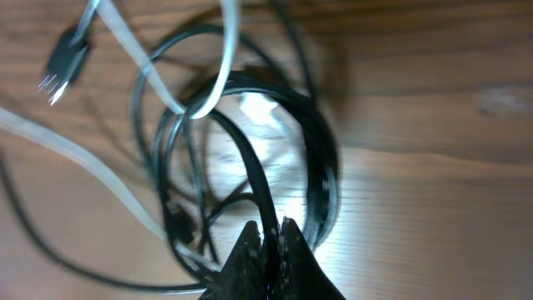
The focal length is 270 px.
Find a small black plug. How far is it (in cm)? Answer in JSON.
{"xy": [67, 59], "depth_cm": 15.3}
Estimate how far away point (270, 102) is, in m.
0.137
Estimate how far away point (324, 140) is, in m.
0.138
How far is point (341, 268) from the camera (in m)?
0.181
